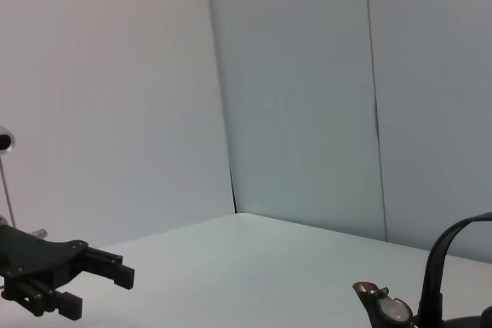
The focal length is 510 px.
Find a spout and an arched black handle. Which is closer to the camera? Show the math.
Spout: pixel (390, 315), depth ≈ 30.9 cm
Arched black handle: pixel (430, 310), depth ≈ 28.0 cm
Depths: 28.0 < 30.9
Closer: arched black handle
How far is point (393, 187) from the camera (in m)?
0.734
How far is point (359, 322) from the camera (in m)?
0.506
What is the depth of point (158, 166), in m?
0.943
